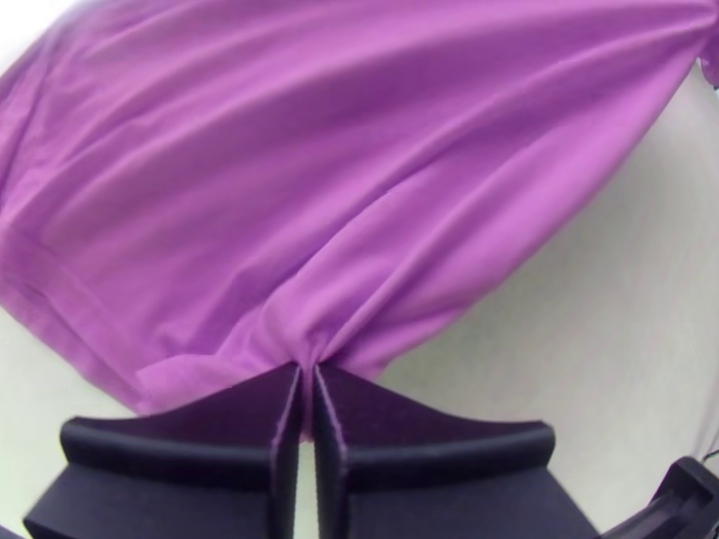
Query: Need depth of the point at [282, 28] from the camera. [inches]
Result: approximately 6.4 in
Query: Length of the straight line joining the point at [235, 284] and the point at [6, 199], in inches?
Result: approximately 7.2 in
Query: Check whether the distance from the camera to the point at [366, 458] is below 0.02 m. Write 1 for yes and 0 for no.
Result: 0
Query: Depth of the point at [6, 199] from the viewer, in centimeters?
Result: approximately 14.0 cm
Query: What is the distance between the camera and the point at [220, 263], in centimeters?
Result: approximately 14.7 cm
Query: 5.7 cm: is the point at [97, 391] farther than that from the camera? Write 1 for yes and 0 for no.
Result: 1
